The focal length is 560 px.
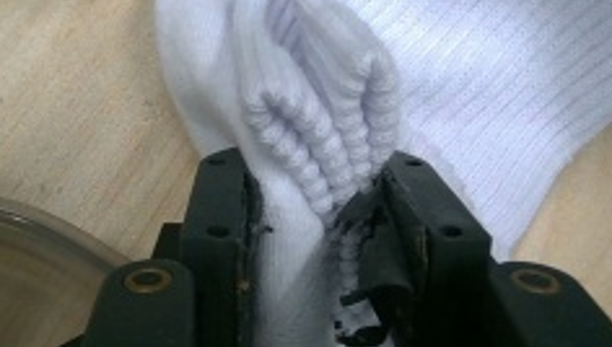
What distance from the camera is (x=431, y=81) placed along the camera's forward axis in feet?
0.352

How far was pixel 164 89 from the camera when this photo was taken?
0.120 metres

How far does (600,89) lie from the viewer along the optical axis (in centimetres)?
10.8

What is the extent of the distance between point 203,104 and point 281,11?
20 millimetres

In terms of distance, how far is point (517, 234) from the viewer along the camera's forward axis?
0.392ft

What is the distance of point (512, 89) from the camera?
110 millimetres

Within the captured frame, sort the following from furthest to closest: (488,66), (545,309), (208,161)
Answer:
(488,66)
(208,161)
(545,309)

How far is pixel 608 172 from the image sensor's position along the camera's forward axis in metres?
0.142

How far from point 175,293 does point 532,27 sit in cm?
8.4

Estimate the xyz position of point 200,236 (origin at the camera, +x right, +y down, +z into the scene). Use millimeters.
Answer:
(-12, 7, 62)

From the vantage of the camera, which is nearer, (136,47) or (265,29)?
(265,29)

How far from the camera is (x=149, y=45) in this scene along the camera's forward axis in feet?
0.400

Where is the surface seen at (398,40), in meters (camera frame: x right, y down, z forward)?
(0.017, -0.024, 0.105)

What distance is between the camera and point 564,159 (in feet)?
0.388

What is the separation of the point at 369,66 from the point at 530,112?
0.045 meters

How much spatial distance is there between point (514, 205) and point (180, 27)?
7.3 centimetres

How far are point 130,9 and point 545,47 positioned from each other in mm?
85

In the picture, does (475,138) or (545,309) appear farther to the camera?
(475,138)

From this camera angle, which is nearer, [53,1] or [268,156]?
[268,156]

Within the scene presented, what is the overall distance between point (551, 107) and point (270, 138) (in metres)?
0.060

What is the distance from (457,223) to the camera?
66 mm

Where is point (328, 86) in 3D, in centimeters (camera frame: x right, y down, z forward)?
(0.3, -1.3, 8.5)

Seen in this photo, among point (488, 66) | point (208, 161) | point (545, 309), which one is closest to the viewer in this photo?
point (545, 309)
